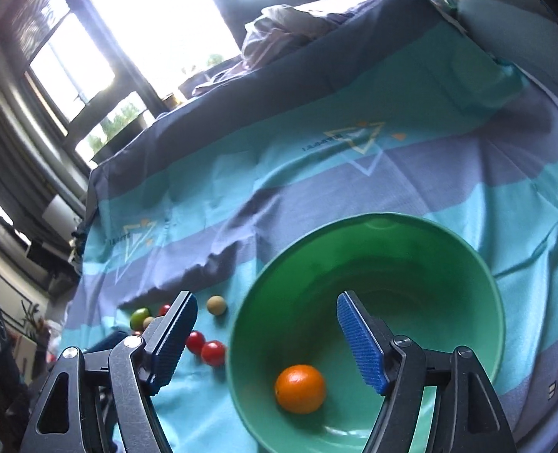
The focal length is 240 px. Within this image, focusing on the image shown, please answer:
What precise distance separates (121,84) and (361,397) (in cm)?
145.9

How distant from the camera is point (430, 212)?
0.258 meters

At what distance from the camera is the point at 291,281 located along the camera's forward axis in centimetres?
22.8

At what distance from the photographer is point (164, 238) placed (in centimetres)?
48.7

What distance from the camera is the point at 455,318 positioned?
0.491 ft

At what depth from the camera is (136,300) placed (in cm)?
34.6

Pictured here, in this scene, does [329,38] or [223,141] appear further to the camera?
[223,141]

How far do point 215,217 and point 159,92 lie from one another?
1052 millimetres

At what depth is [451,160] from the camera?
303mm

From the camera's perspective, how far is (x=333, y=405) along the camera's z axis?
0.527ft

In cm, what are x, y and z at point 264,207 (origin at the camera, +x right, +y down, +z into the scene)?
(-2.5, -3.2, 39.4)

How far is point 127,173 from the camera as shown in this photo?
59.7 cm

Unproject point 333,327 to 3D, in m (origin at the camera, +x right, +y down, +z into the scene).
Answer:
(0.054, 0.099, 0.215)

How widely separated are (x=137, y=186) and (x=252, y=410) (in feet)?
2.144

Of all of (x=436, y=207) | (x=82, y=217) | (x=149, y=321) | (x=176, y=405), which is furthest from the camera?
(x=82, y=217)

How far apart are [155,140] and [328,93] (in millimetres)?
475

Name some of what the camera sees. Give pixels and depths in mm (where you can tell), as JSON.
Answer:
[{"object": "orange", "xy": [300, 389], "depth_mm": 151}, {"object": "green bowl", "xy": [481, 275]}]

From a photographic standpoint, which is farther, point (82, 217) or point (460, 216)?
point (82, 217)
